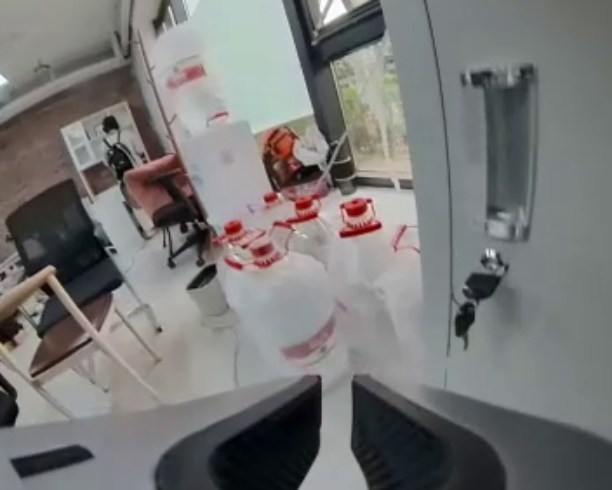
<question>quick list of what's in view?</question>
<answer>Black gripper fingers, plastic jugs with red caps, a grey cabinet door with a handle and keys, several chairs, a small bin, a white shelf, a window and a brick wall.</answer>
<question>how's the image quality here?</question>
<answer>It's bright but soft and a bit blurry, with washed-out whites around the floor and jugs.</answer>
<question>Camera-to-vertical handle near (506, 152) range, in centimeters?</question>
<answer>12.0cm.</answer>
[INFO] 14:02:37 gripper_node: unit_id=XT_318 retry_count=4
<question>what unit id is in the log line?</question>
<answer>XT_318</answer>
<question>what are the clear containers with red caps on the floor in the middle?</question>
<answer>They look like large plastic water jugs with red caps and handles.</answer>
